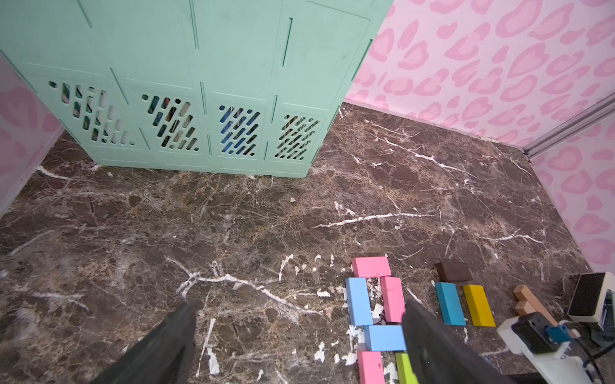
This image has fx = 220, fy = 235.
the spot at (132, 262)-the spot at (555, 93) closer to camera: The spot at (132, 262)
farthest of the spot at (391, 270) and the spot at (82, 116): The spot at (391, 270)
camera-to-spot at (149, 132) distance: 0.280 m
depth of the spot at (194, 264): 0.295 m
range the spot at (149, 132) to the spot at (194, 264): 0.174 m
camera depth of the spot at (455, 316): 0.347 m
